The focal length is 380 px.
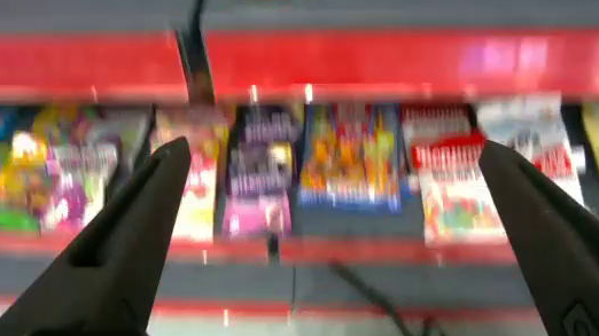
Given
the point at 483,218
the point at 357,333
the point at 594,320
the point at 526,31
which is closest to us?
the point at 594,320

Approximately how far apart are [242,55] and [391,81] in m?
0.090

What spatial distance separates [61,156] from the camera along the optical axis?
631 millimetres

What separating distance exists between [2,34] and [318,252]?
456mm

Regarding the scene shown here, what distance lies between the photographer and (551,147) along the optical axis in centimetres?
58.2

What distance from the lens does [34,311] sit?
70mm

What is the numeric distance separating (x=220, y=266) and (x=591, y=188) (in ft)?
2.510

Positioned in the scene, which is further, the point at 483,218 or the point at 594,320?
the point at 483,218

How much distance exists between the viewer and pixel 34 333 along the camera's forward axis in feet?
0.214

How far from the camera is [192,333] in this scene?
91.4 centimetres

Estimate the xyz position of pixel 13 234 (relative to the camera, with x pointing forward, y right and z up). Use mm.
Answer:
(644, -487, -114)

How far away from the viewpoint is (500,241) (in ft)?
1.831

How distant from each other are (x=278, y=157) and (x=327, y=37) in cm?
40.7

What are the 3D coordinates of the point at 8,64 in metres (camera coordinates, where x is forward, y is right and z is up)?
(0.241, -0.185, 0.066)

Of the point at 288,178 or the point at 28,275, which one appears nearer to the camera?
the point at 288,178

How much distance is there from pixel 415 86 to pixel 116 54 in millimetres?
183

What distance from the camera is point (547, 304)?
8.9 cm

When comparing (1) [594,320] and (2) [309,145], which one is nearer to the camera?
(1) [594,320]

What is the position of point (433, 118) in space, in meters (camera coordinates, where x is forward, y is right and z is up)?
(0.628, 0.228, 0.083)

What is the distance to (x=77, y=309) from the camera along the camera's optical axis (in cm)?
7.0

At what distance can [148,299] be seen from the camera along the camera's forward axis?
0.094 meters

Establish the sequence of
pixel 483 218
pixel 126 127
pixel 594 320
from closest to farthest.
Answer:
pixel 594 320 → pixel 483 218 → pixel 126 127

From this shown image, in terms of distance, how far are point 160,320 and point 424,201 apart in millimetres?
721
